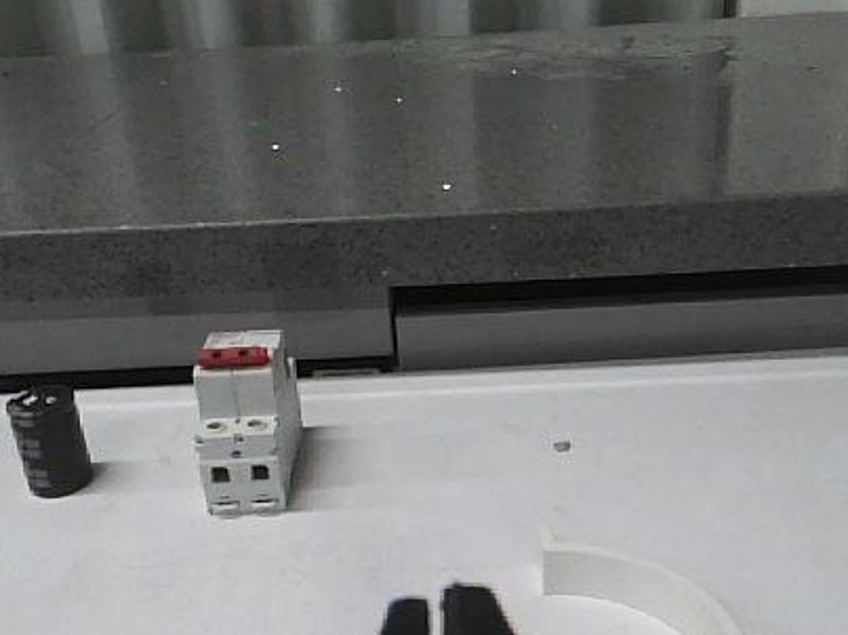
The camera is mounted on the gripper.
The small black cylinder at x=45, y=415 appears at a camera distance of 47 cm.
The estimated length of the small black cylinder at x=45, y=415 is 5 cm.
